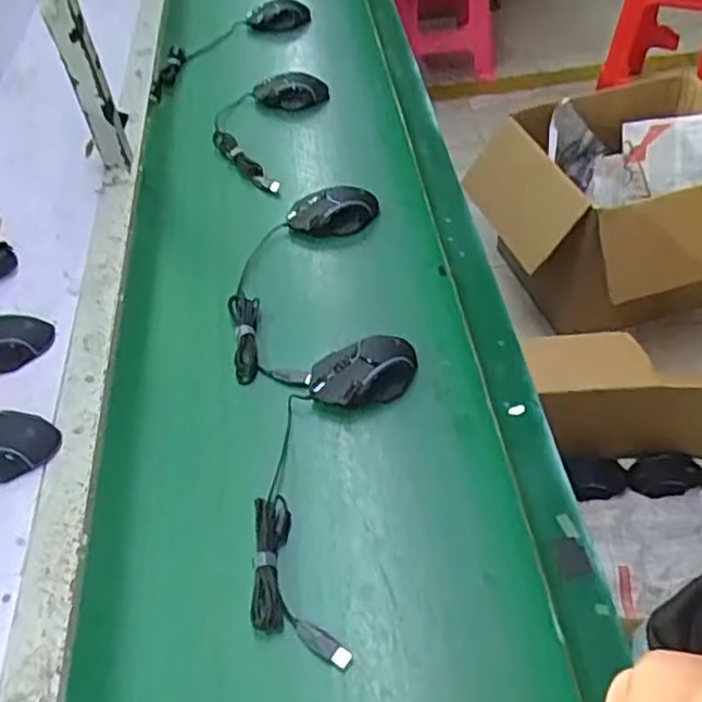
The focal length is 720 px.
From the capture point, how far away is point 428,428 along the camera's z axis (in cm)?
71.3

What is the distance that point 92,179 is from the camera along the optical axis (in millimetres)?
1018

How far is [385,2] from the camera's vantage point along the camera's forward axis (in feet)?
4.153

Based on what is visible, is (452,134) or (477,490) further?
(452,134)

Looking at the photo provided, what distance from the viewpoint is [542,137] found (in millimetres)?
1565

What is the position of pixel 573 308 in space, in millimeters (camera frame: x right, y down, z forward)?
(475, -92, 1547)

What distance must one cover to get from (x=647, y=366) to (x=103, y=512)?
844 millimetres

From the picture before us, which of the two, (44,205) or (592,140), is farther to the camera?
(592,140)

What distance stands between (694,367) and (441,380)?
1.073 m

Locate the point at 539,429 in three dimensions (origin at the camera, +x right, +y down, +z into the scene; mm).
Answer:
(183, 76, 703)

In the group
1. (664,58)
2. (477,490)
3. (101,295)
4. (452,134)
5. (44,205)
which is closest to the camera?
(477,490)

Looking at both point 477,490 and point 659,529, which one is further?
point 659,529

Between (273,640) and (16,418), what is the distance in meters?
0.345

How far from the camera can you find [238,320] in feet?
2.694

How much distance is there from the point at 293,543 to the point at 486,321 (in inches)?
12.58

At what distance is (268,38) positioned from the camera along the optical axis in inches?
51.32

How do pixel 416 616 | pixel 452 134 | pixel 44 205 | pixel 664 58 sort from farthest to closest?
pixel 664 58, pixel 452 134, pixel 44 205, pixel 416 616

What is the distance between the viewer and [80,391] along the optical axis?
780mm

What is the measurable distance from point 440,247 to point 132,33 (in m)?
0.712

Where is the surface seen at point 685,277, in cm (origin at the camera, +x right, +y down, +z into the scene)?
(66.6, -14.6, 144.4)

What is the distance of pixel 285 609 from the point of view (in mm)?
602

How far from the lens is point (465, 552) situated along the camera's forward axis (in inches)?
24.81

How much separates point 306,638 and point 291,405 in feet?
0.758
